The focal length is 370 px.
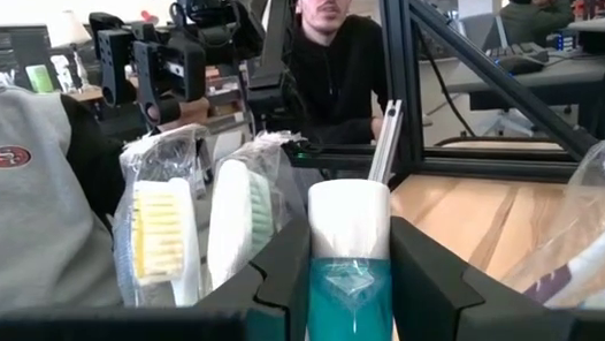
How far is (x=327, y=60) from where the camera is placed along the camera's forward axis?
1043 millimetres

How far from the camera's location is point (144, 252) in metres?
0.10

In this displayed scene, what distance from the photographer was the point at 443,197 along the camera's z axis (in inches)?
17.39

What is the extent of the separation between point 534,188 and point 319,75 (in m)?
0.73

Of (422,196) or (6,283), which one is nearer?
(422,196)

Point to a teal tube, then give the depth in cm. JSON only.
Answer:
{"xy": [345, 304], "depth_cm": 8.7}

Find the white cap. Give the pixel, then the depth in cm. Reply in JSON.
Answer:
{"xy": [349, 219], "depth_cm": 9.3}

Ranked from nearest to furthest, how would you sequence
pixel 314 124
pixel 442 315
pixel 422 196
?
pixel 442 315 → pixel 422 196 → pixel 314 124

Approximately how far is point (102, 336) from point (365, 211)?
0.221ft

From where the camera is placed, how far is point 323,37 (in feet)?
3.36

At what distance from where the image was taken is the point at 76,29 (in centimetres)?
266.9

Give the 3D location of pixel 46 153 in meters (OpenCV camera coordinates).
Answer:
(-0.398, -0.026, 0.587)

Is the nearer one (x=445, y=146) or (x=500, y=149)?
(x=500, y=149)

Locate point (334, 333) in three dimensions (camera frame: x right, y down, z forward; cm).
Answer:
(0.7, 3.8, 8.8)

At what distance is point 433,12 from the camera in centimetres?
44.3

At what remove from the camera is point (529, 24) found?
2612mm

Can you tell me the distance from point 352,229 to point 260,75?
1.873 feet

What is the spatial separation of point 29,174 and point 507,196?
0.65m

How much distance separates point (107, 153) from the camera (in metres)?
0.67
